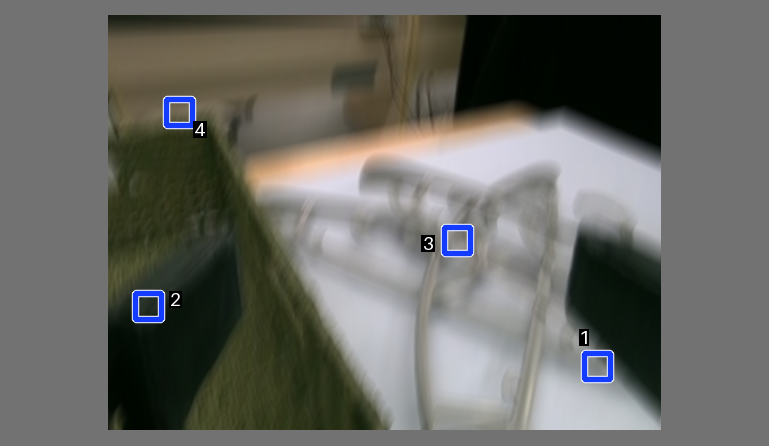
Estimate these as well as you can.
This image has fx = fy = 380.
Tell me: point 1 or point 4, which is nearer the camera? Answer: point 1
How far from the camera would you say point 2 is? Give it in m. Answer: 0.059
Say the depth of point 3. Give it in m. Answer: 0.322
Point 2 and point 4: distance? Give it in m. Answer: 1.481
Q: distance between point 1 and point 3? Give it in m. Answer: 0.141
